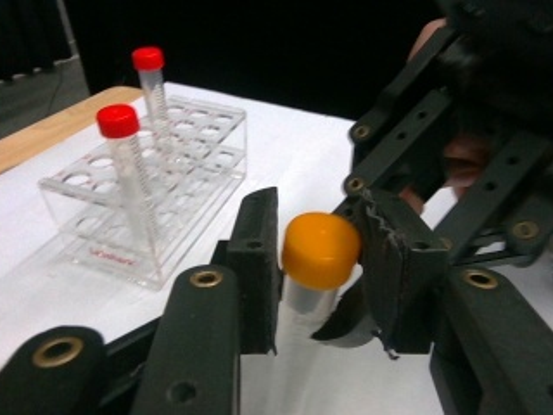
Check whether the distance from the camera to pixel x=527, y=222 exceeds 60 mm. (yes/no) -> yes
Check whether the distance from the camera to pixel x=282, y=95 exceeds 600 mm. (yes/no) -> yes
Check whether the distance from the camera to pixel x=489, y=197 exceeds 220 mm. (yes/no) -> no
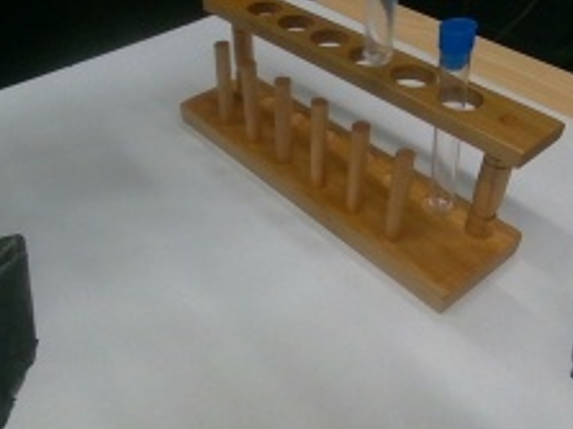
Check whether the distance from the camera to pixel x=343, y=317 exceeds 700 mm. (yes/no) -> no
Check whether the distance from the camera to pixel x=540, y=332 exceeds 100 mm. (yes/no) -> yes
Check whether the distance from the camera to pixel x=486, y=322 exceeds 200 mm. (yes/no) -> yes
